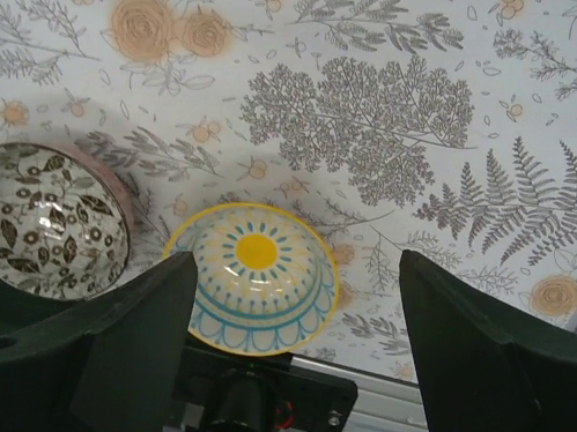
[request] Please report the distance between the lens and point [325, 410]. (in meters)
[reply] Point [325, 410] sits about 0.428 meters away.
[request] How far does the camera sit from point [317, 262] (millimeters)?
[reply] Point [317, 262] sits about 322 millimeters away.
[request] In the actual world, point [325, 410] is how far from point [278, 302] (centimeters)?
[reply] They're about 14.2 centimeters apart.
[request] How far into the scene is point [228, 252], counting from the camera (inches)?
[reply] 13.9 inches or so.
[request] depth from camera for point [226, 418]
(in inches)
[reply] Somewhere near 14.3 inches.
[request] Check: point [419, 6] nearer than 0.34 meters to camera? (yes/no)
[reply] yes
